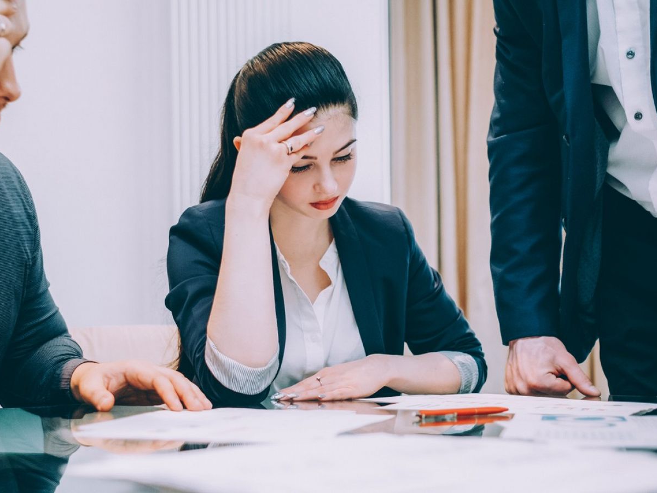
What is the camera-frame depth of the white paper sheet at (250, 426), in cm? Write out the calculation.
Edges: (78, 426), (370, 424)
Real span across the line of sight ≈ 30.3 cm
Apparent span = √((370 - 78)² + (426 - 424)²) = 292 px
Focal length ≈ 720 px
Depth = focal length · real span / apparent span = 720 · 30.3 / 292 = 74.7 cm
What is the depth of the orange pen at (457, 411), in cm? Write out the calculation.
Edges: (417, 414), (508, 410)
Real span across the line of sight ≈ 9.9 cm
Apparent span = √((508 - 417)² + (414 - 410)²) = 91 px
Depth = focal length · real span / apparent span = 720 · 9.9 / 91 = 78.3 cm
